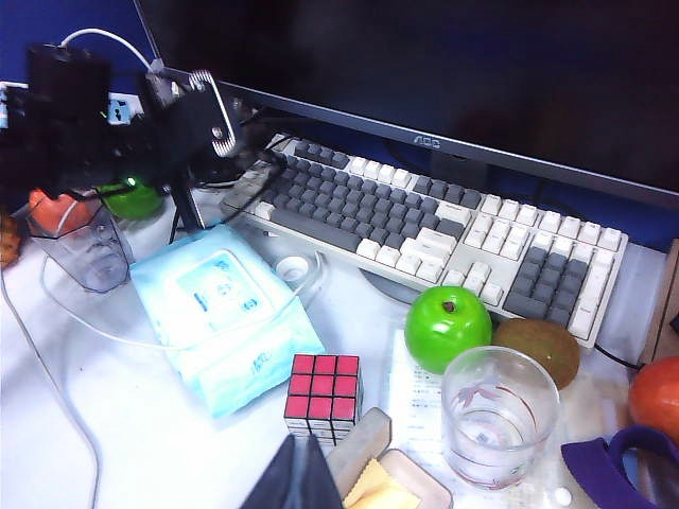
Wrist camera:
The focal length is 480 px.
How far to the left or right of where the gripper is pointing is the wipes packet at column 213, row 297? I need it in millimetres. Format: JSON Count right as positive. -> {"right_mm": -131}
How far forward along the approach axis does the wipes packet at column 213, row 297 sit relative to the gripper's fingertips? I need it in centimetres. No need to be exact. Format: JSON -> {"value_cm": 33}
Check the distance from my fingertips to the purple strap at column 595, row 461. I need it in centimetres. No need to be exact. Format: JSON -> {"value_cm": 32}
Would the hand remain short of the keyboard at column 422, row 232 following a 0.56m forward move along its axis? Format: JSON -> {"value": false}
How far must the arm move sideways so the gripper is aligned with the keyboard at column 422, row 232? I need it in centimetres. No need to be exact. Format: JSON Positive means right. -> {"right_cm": 8}
